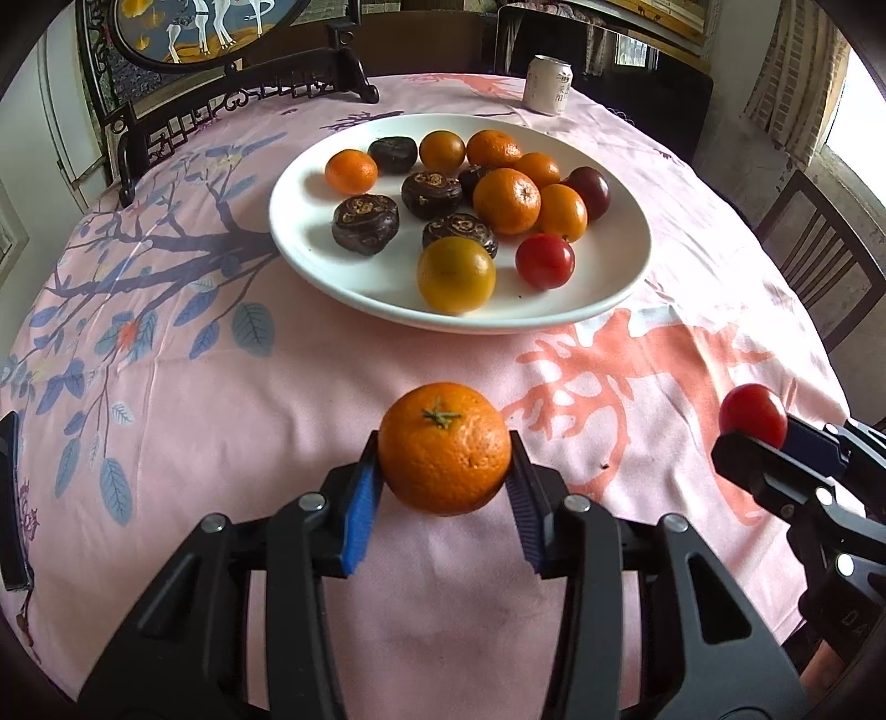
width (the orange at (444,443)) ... 40 mm
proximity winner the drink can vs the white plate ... the white plate
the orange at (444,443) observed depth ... 93 mm
